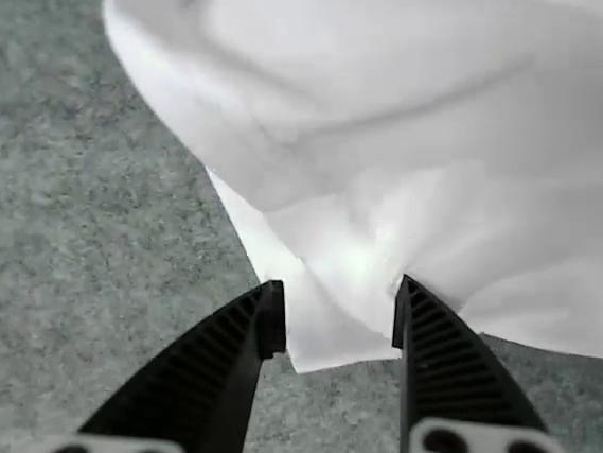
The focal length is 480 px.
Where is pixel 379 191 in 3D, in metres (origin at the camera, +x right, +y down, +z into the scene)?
(0.021, -0.009, 0.127)

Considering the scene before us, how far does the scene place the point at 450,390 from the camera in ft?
0.281

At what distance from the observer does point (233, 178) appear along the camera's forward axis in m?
0.125

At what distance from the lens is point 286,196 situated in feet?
0.418

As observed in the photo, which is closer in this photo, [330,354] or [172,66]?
[172,66]

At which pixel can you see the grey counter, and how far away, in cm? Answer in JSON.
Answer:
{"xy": [71, 232], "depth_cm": 13.8}

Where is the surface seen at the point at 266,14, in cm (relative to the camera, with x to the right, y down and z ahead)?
(-0.8, -5.0, 11.3)

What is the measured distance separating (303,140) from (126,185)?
5.1 centimetres

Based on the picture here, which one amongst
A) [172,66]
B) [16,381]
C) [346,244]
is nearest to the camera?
[172,66]

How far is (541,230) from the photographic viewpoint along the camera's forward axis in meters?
0.130

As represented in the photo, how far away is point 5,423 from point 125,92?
0.128m

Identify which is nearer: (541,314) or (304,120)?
(304,120)

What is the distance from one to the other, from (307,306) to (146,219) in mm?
52

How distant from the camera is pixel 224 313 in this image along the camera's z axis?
11.3 centimetres

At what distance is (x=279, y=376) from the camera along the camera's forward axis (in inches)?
6.14

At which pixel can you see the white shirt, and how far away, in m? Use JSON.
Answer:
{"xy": [422, 126], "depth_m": 0.120}

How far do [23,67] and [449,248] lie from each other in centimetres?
11.8

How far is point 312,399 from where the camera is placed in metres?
0.160

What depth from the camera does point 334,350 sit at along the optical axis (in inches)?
5.72
